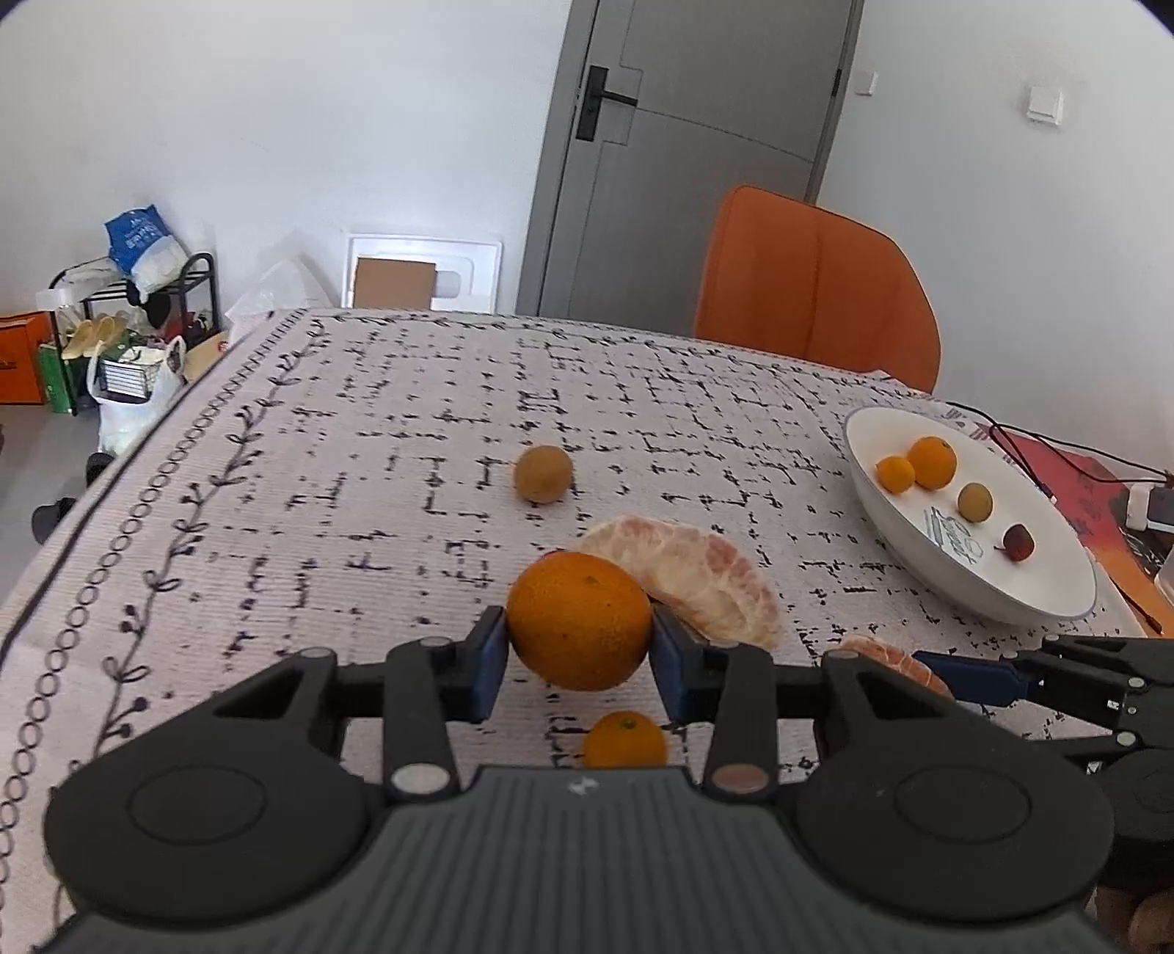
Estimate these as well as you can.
- In a per-half count of items, which half's total, right or left, does the white plate at (935, 558) add to?
- right
- Which direction of camera yaw, right or left, would bring the white plate at (935, 558) closer to the middle of the image?
- right
- Consider two claims. First: the peeled segment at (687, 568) is farther from the lens than the orange at (577, 614). Second: the orange at (577, 614) is farther from the lens than the peeled segment. Which one is wrong, the first claim or the second claim?
- the second claim
